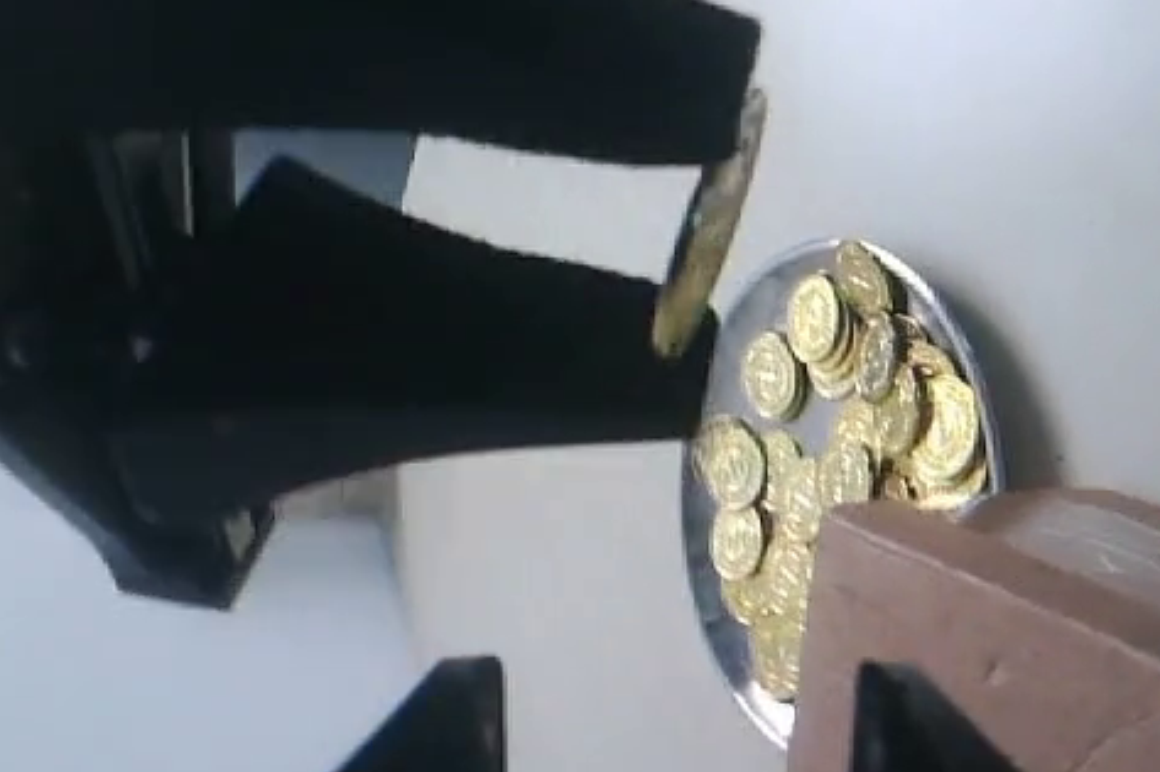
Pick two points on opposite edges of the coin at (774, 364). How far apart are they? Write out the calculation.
Actual size ~ 3.6 cm
Edge pixels: (774, 332), (774, 417)
Apparent size = 417 - 332 = 85 px
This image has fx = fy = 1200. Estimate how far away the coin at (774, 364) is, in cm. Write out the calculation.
Distance from the camera = focal length * actual size / apparent size = 1200 * 3.6 / 85 = 50.8 cm
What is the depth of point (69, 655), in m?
0.809
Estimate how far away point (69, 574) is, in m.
0.854
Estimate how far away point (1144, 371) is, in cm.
35.9
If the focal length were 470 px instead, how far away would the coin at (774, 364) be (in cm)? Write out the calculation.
Distance from the camera = focal length * actual size / apparent size = 470 * 3.6 / 85 = 19.9 cm
